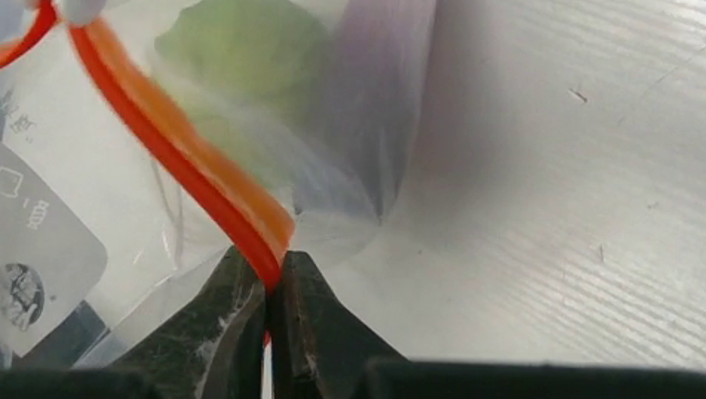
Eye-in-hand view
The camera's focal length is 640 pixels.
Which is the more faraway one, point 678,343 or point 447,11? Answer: point 447,11
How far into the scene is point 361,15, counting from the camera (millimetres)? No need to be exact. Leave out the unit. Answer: 316
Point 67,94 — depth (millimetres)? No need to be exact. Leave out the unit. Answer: 470
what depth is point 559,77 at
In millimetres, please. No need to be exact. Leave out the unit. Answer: 272
